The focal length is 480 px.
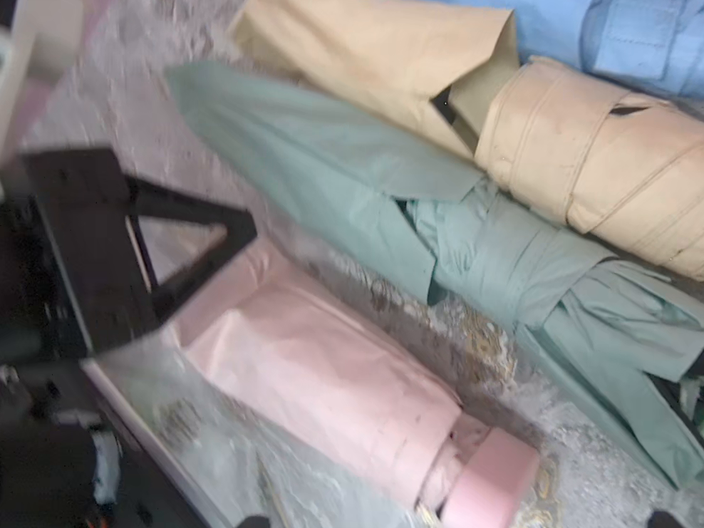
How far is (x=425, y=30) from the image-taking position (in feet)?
0.773

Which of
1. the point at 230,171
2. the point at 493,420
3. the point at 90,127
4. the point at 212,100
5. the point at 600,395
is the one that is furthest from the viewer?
the point at 90,127

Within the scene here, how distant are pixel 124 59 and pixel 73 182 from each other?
0.280 m

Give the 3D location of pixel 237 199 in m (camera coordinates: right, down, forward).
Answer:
(-0.070, -0.039, 0.333)

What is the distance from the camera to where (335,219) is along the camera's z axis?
0.807 ft

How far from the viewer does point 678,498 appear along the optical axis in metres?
0.179

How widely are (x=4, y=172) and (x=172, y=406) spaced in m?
0.169

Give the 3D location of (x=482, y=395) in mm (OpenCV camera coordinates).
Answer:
(65, 61, 228)

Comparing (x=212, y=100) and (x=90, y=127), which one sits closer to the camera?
(x=212, y=100)

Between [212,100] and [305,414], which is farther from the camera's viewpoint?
[212,100]

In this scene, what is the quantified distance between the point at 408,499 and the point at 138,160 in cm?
30.3

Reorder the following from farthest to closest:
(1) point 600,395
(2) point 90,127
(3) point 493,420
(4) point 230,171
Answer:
(2) point 90,127 > (4) point 230,171 > (3) point 493,420 > (1) point 600,395

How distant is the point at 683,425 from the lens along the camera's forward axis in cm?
14.2

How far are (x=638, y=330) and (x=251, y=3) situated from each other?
255mm

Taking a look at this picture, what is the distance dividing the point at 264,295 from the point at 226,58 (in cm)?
19.4

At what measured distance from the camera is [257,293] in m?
0.254

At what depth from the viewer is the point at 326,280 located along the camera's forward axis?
0.286 metres

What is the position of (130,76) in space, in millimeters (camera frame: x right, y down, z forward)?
(-164, -134, 411)

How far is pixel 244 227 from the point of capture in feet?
0.856

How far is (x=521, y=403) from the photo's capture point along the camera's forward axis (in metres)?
0.218

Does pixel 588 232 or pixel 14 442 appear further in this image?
pixel 14 442

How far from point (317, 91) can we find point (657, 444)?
233mm

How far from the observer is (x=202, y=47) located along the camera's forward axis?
0.381 m
